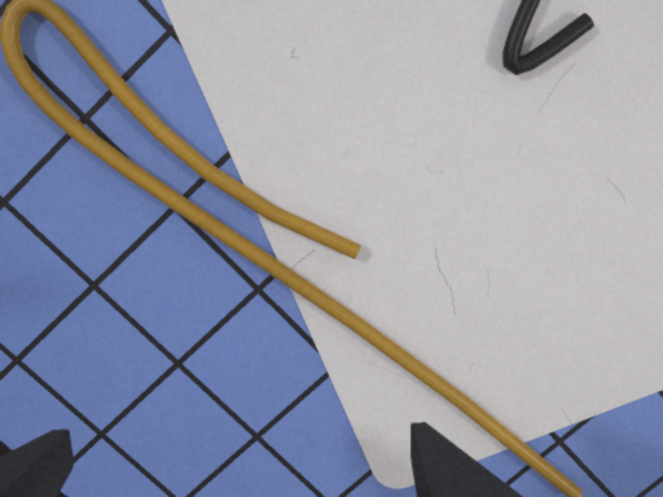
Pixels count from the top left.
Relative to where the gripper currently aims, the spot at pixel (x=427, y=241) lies 6 centimeters right and 3 centimeters up.
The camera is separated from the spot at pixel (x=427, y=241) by 25 centimeters.
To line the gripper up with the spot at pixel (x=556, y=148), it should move 11 centimeters right and 7 centimeters up.
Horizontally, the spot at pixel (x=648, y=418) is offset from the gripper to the right.
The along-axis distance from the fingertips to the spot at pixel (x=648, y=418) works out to 10 centimeters.
